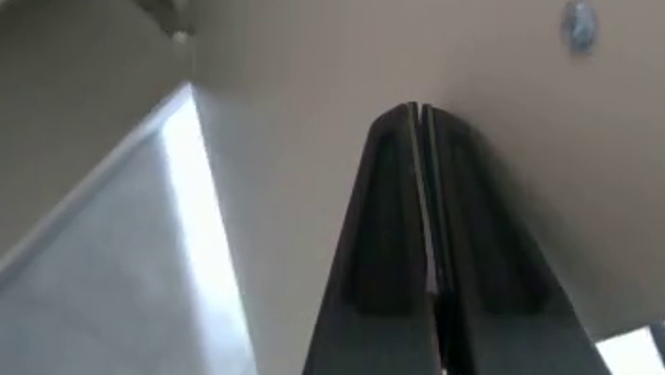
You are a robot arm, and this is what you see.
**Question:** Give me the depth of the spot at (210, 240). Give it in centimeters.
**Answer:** 72.8 cm

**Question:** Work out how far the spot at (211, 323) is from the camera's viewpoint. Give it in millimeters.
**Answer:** 693 mm

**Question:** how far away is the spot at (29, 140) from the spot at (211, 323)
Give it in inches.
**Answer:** 10.5 in

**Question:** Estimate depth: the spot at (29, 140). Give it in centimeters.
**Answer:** 56.9 cm

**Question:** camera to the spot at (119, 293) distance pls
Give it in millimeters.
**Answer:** 684 mm

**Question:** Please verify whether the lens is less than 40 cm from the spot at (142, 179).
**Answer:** No

